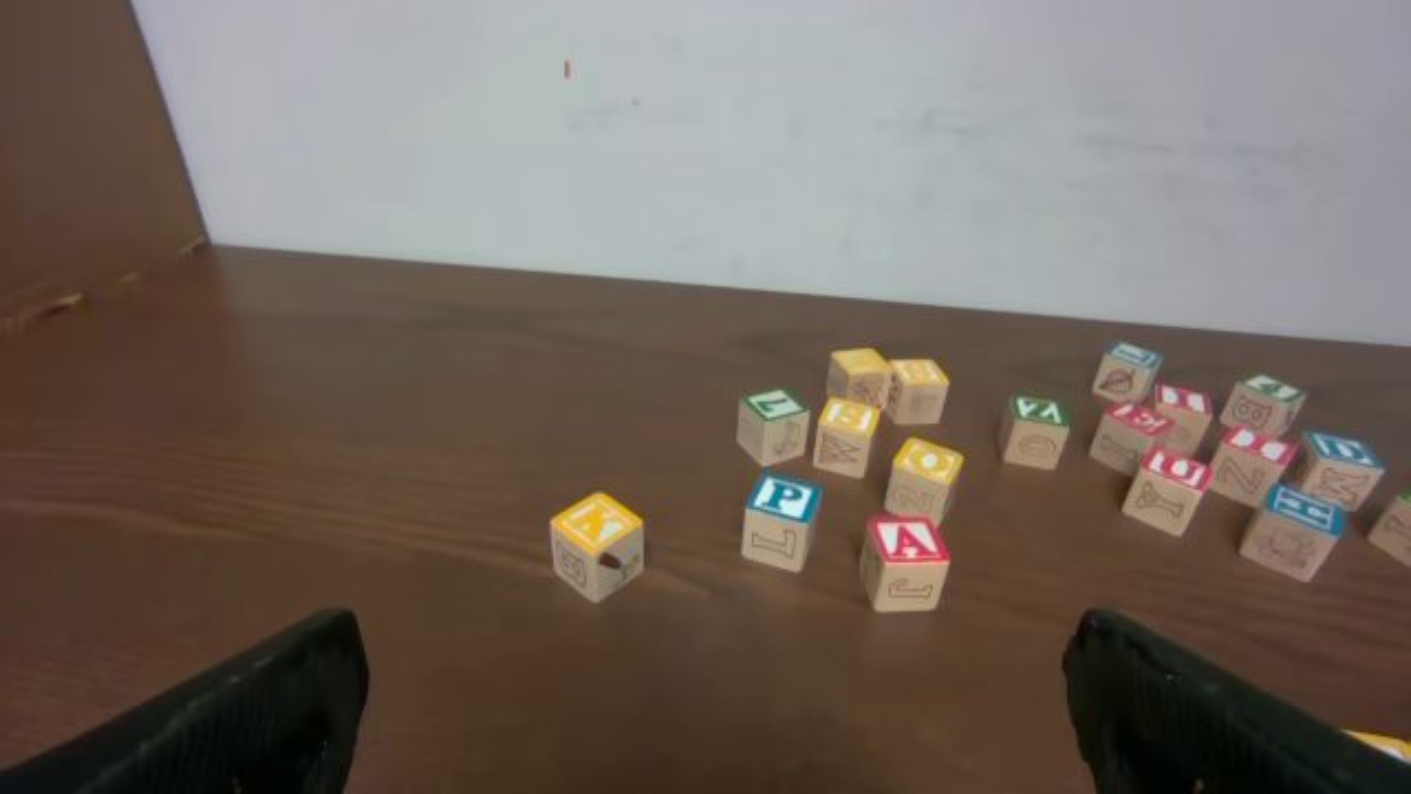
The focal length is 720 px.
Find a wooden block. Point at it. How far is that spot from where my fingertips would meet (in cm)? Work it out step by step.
Where the fingertips would meet: pixel (703, 651), depth ≈ 9.5 cm
Wooden block: pixel (596, 530), depth ≈ 30.8 cm
Ahead = object depth − fingertip depth = 30.8 − 9.5 = 21.3 cm
Right of the fingertips ≈ -4.8 cm
Down from the fingertips ≈ 2.3 cm
Straight-line distance = √(ahead² + right² + down²) = √(21.3² + (-4.8)² + 2.3²) = 22.0 cm
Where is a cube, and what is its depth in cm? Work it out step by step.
Pixel: (781, 510)
Edges: (770, 564), (789, 480)
Span in the image = √((789 − 770)² + (564 − 480)²) = 86 px
Actual span ≈ 4.0 cm
Distance from the camera = focal length × actual span ÷ span in the image = 720 × 4.0 ÷ 86 = 33.5 cm
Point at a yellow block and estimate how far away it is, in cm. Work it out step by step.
Pixel: (933, 462)
Edges: (900, 450), (958, 471)
Span in the image = √((958 − 900)² + (471 − 450)²) = 62 px
Actual span ≈ 3.0 cm
Distance from the camera = focal length × actual span ÷ span in the image = 720 × 3.0 ÷ 62 = 34.8 cm
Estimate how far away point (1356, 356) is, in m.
0.563
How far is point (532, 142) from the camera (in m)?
0.580
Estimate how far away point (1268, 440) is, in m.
0.395
